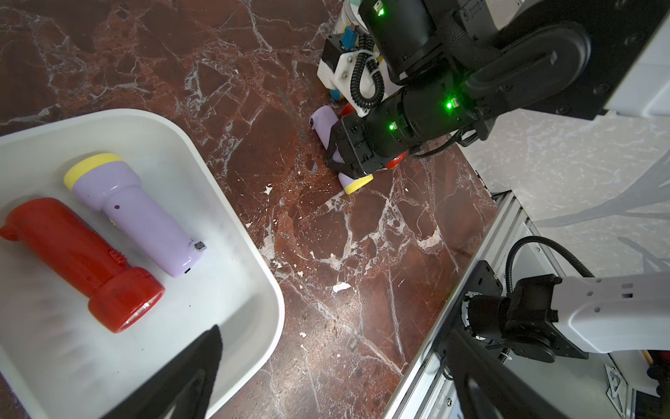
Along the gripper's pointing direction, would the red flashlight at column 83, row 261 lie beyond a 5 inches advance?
No
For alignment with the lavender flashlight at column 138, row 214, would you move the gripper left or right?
left
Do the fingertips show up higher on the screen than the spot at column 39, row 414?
Yes
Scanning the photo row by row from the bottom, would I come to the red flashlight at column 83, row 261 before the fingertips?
No
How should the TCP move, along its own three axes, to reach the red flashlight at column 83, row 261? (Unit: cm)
left: 20.5, down: 3.5 and forward: 9.1
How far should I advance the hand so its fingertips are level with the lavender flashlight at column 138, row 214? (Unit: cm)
12.6
